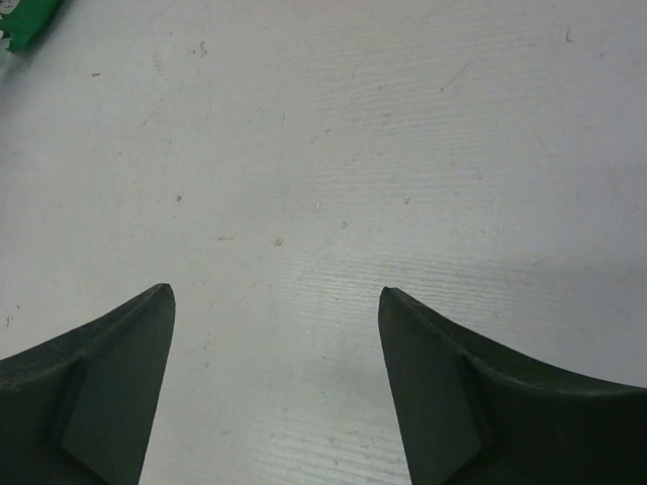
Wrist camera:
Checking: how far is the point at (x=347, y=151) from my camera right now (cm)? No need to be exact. approximately 27 centimetres
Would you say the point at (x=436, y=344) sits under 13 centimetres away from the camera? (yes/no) yes
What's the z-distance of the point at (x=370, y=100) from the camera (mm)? approximately 273 millimetres
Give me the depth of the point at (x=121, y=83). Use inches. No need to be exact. approximately 15 inches
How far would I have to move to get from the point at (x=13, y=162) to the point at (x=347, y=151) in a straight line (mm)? approximately 358 millimetres
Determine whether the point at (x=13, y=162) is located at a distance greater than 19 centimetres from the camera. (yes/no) yes
